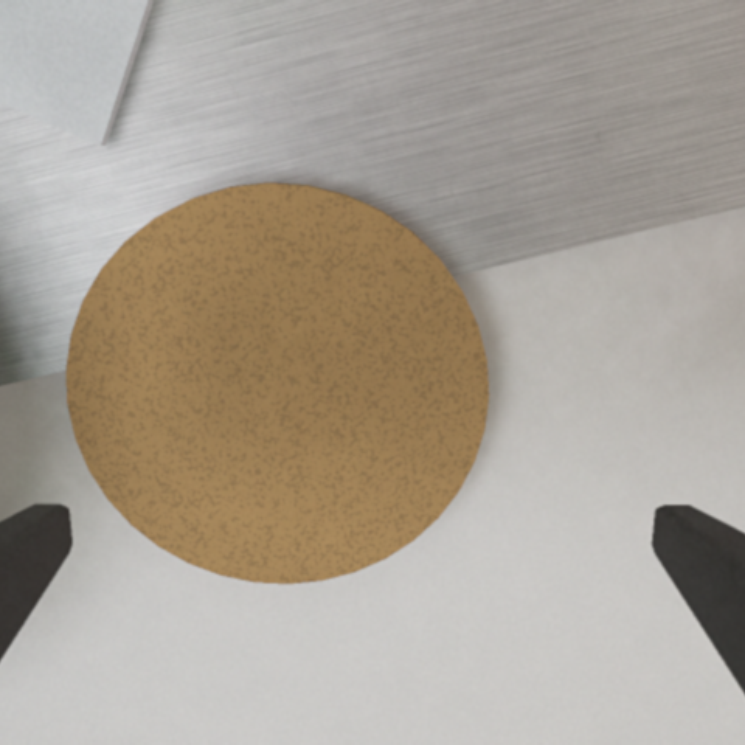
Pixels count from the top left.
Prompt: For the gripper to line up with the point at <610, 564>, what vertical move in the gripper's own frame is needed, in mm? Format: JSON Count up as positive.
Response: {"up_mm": -32}

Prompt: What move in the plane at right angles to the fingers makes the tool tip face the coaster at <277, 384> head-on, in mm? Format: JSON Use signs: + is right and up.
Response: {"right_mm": -18, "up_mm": 14}

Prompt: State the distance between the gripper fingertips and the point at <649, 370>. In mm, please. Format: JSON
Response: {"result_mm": 78}

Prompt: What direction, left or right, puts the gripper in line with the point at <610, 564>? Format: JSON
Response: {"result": "right"}

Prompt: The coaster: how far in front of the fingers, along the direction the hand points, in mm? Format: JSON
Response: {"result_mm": 37}

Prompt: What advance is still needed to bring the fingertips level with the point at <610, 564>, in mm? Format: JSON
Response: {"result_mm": 47}

